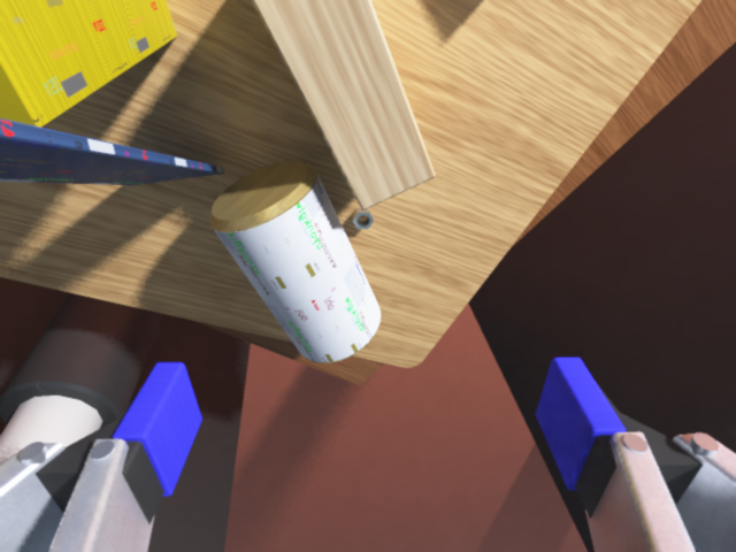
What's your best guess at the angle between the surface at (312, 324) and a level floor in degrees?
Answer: 8
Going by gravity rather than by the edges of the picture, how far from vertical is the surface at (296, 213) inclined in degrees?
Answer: 56
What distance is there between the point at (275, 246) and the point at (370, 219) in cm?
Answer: 9
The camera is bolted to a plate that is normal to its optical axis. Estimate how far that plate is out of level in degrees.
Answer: 38
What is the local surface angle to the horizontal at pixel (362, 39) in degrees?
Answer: 0
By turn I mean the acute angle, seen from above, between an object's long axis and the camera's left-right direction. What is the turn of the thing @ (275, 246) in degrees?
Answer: 71
